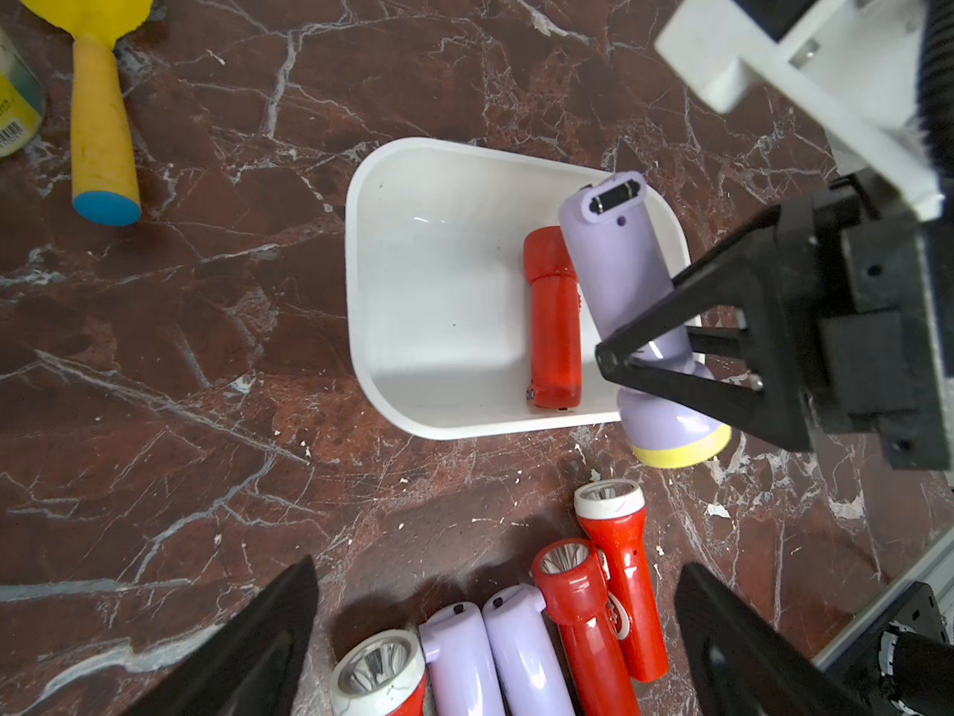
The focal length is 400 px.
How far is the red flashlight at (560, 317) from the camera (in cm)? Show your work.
Real size ≈ 3.4 cm
Edge pixels: (531, 319), (579, 317)
Size in pixels = sqrt((579 - 531)^2 + (319 - 317)^2) = 48 px
Depth = focal length * real size / size in pixels = 400 * 3.4 / 48 = 28.3 cm
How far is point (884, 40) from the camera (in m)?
0.108
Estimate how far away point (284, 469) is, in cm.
23.5
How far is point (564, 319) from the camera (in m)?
0.285
